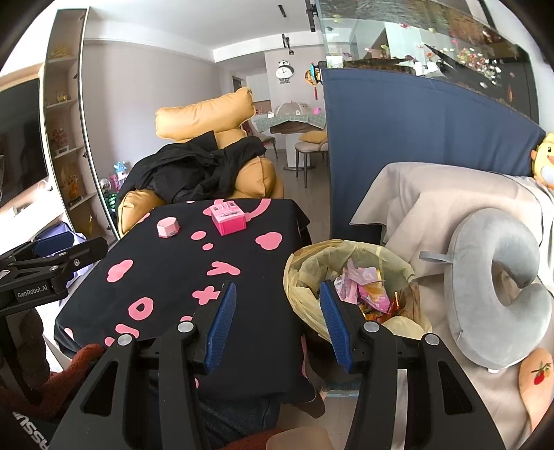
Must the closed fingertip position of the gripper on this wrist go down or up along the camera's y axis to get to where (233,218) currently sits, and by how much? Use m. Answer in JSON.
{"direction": "up", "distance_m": 0.072}

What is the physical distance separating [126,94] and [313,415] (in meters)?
3.095

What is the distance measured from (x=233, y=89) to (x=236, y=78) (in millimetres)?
470

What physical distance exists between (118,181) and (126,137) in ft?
1.842

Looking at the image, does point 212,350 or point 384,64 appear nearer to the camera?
point 212,350

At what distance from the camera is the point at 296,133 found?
2723mm

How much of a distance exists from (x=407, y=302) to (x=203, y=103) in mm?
1406

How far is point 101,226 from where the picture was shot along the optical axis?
1652mm

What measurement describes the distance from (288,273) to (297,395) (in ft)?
0.667

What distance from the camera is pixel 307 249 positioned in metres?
0.436

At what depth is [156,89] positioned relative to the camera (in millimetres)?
2146

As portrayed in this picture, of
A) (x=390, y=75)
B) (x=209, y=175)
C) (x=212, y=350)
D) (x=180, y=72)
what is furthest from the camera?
(x=180, y=72)

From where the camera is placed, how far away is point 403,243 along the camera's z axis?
14.22 inches

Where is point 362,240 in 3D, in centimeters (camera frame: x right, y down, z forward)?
(28.1, 2.6, 66.7)

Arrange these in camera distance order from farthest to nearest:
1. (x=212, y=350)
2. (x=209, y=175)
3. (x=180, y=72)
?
(x=180, y=72) > (x=209, y=175) > (x=212, y=350)

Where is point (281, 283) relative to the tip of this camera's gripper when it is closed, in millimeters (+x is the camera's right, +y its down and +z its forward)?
(7, 56, 256)

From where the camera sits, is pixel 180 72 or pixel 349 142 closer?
pixel 349 142

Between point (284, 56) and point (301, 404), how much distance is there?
4.966 metres

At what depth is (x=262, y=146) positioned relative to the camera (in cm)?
84.1

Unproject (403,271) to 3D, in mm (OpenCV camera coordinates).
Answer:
(231, 71, 341)

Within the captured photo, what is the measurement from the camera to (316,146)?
6.911ft

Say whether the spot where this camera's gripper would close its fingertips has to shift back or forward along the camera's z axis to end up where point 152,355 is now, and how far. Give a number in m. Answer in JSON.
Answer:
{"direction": "back", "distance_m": 0.068}

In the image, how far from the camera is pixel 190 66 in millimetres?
2724

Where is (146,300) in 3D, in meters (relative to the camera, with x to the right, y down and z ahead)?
(-0.255, 0.132, 0.347)

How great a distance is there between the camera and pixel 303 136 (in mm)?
2306

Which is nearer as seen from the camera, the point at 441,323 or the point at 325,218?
the point at 441,323

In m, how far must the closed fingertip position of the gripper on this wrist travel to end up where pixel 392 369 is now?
0.086
